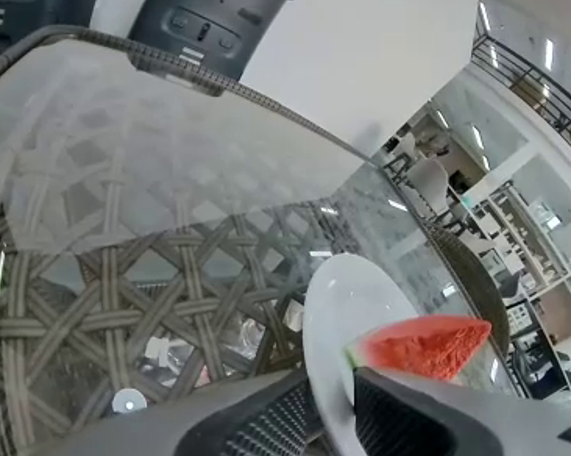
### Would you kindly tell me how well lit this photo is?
Brightly lit, with reflections on the glass.

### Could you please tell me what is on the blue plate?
The plate is actually white, and it has a piece of watermelon on it.

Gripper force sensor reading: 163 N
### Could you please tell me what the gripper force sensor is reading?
The gripper force sensor is reading 163 N.

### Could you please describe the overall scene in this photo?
A gripper is holding the edge of a white plate with a piece of watermelon on it, next to a glass-topped table with a woven frame. In the background is a bright indoor space with shelves, chairs and ceiling lights.

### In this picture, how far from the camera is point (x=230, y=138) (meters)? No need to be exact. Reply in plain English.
Along the camera's viewing axis, point (x=230, y=138) is 0.23 metres out.

